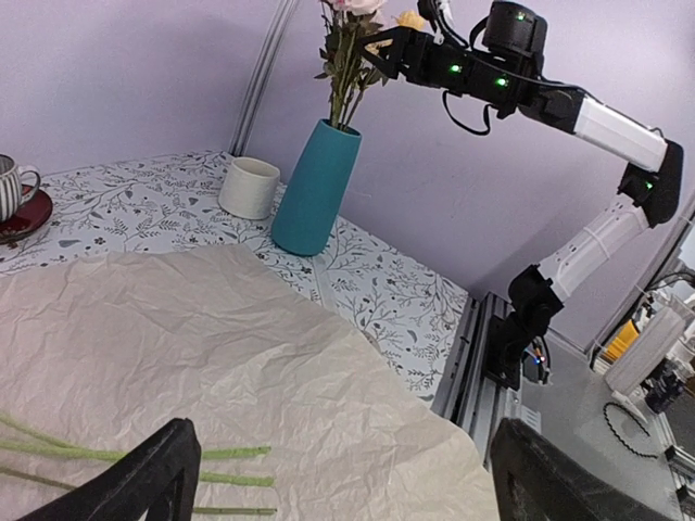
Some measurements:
(1) Would the paper at (x=126, y=342) be cut away before the middle if you cropped the photo bit by bit from its left side?
Solution: Yes
(2) For the quickest grab of the paper at (x=126, y=342), should the gripper parked at the left or right edge of the picture be used?
Solution: Left
